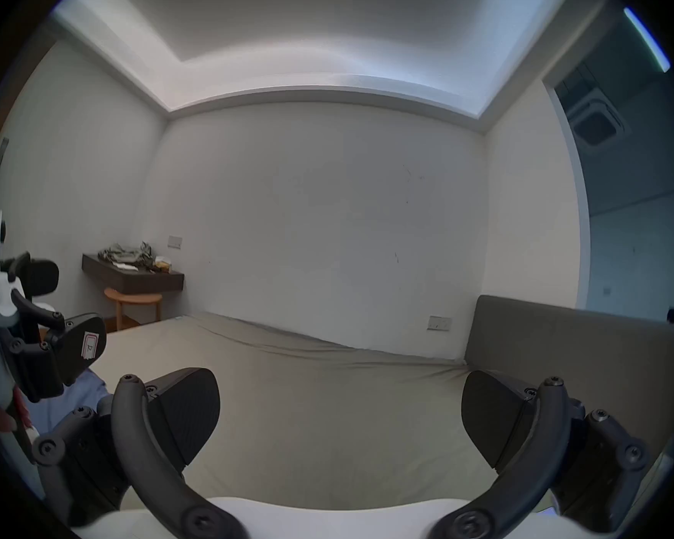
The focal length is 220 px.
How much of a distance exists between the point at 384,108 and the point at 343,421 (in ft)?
6.726

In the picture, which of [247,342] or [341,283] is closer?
[247,342]

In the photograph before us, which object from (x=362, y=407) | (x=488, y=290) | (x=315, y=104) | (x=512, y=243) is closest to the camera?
(x=362, y=407)

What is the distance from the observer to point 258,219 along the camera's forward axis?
149.6cm

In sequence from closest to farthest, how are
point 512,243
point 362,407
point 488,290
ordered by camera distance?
point 362,407
point 512,243
point 488,290

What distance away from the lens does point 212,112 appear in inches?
61.14

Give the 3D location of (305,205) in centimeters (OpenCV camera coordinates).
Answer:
(-21.8, -44.5, 147.2)

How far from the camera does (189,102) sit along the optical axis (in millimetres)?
1439

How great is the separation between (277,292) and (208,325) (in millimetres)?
528

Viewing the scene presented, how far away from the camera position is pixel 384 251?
142.9cm

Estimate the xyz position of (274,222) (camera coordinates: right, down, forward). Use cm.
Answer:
(-44.3, -33.5, 148.6)

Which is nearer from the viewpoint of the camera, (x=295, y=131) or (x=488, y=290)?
(x=488, y=290)

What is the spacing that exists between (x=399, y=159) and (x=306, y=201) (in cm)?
74.9

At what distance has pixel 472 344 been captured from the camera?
1.259 metres

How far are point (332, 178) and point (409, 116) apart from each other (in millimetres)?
868

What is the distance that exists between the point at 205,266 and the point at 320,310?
97.9cm

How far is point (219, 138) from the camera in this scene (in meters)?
1.538

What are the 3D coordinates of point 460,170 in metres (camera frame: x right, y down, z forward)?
(0.956, -0.766, 1.395)

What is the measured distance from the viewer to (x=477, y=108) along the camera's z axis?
4.158 ft

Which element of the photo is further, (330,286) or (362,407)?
(330,286)

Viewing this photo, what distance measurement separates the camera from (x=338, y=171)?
1461mm

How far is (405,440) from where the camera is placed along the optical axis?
54.5 centimetres

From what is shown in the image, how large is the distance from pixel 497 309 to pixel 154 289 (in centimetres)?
230.1
